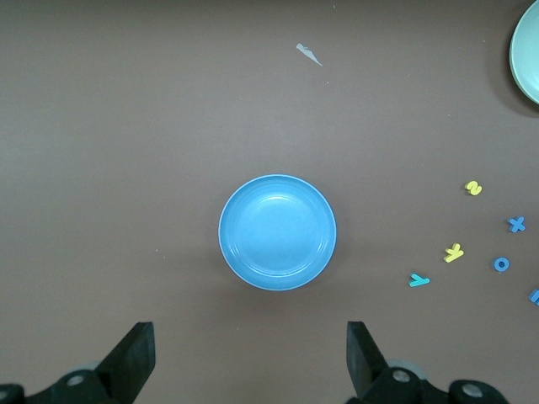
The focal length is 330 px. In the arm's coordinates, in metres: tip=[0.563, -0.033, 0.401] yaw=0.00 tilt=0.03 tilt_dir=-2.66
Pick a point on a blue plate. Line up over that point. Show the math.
Blue plate: at (278, 229)
Where the gripper would land: (272, 217)
Offset right in the picture ≈ 0.009 m
Offset up in the picture ≈ -0.020 m
Picture right, in the arm's axes = (cos(yaw), sin(yaw)) = (cos(0.00), sin(0.00)) = (1.000, 0.000)
Picture up, in the arm's axes = (-sin(yaw), cos(yaw)) = (0.000, 1.000)
Move = offset right × picture right + offset up × picture up = 0.009 × (1.000, 0.000) + (-0.020) × (0.000, 1.000) = (0.009, -0.020) m
New position = tip + move = (0.563, -0.033) + (0.009, -0.020) = (0.572, -0.053) m
Length of the move = √(0.009² + (-0.020)²) = 0.022 m
Lined up to begin with (within 0.02 m)? 0.022 ≥ 0.02, so no
